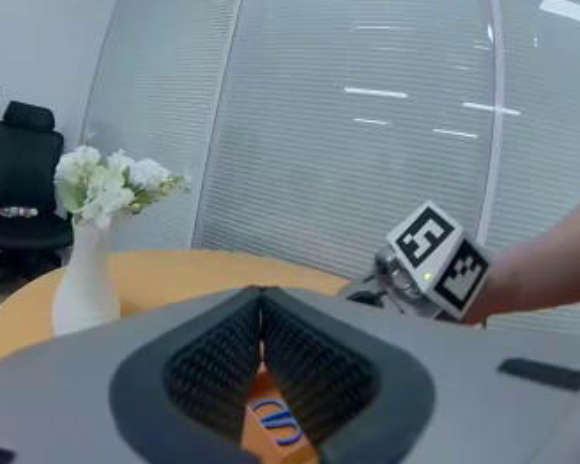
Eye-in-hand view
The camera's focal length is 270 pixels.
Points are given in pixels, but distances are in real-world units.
Pixel (71, 108) is how far from pixel (437, 54)?
Answer:
2177 millimetres
farther from camera: pixel (465, 46) or pixel (39, 43)?
Answer:
Pixel (39, 43)
Which is closer to where the photo was taken from, pixel (290, 110) or pixel (57, 312)?
Answer:
Pixel (57, 312)
What depth does the camera see pixel (25, 224) at?
Answer:
1155 millimetres
Pixel (71, 108) or pixel (437, 54): which one is farther away from the camera?
Answer:
Pixel (71, 108)
Any idea how far pixel (25, 224) is from pixel (290, 110)?
Answer:
1645 millimetres
Please estimate how far pixel (39, 43) lies from pixel (465, 46).
Answer:
2330 millimetres
